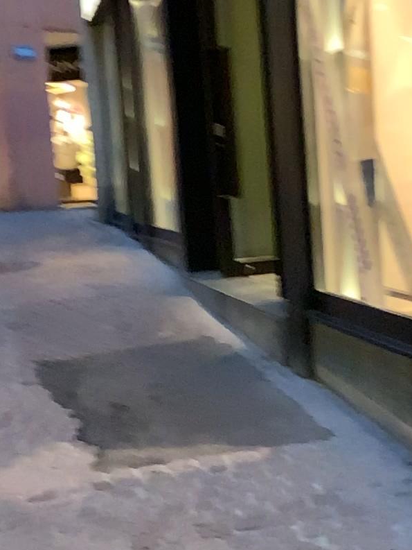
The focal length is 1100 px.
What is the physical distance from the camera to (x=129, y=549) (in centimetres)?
332

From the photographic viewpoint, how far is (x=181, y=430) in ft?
14.6

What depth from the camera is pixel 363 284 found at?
4.63m

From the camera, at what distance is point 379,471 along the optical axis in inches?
153

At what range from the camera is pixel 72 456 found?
14.0ft
